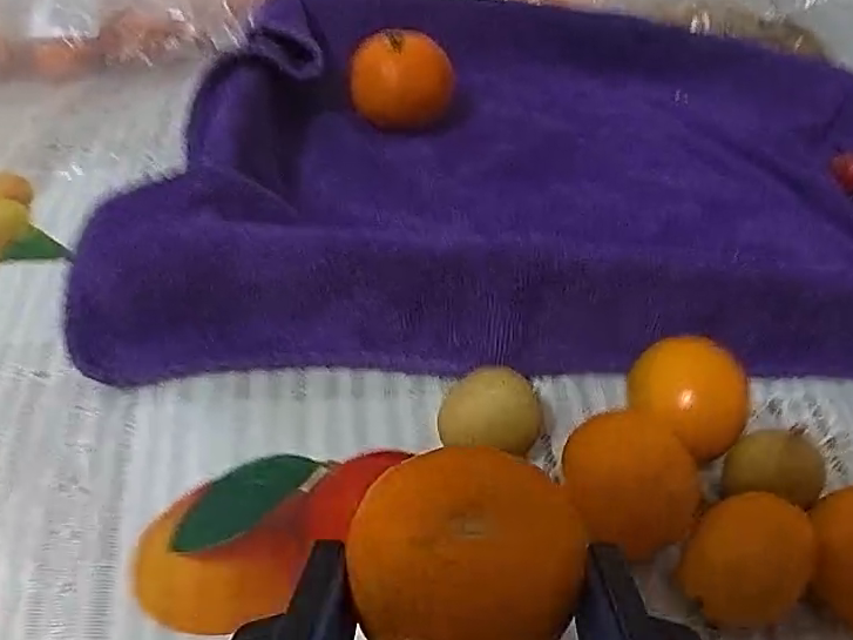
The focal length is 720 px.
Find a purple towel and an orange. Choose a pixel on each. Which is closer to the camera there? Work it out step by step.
Purple towel: at (623, 184), depth ≈ 27.3 cm
Orange: at (466, 550), depth ≈ 10.1 cm
Compare the depths: 10.1 < 27.3
Answer: orange
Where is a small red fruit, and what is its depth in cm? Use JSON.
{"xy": [851, 168], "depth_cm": 29.1}
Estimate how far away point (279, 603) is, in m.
0.15
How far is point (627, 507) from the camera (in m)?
0.15
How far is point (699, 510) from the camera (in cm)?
17.7
